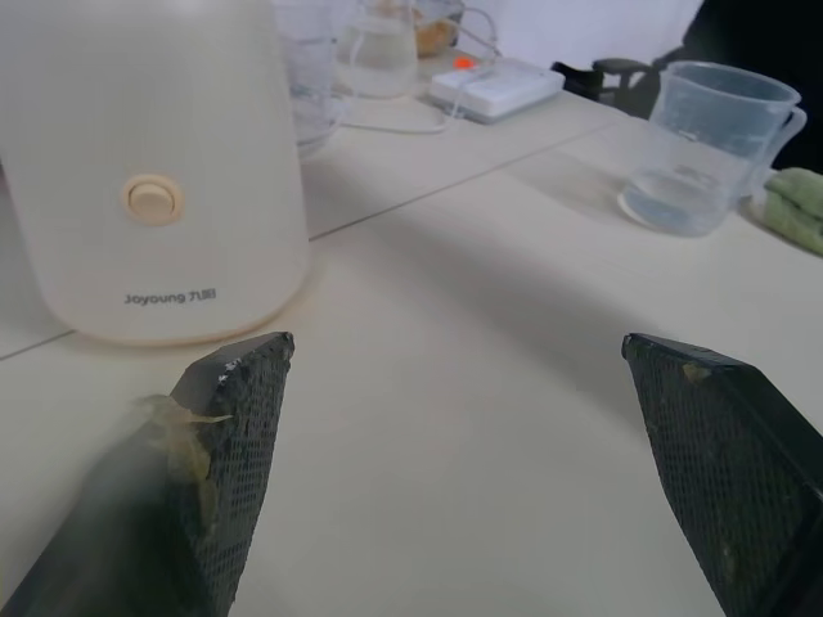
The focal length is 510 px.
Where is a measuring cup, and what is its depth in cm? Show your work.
Location: (707, 154)
Opposite edges: (648, 131), (758, 170)
Size in pixels = √((758 - 648)² + (170 - 131)²) = 117 px
True size ≈ 8.4 cm
Distance = focal length × true size / size in pixels = 510 × 8.4 / 117 = 36.6 cm
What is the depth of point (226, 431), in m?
0.065
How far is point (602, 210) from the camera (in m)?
0.432
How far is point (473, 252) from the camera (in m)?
0.349
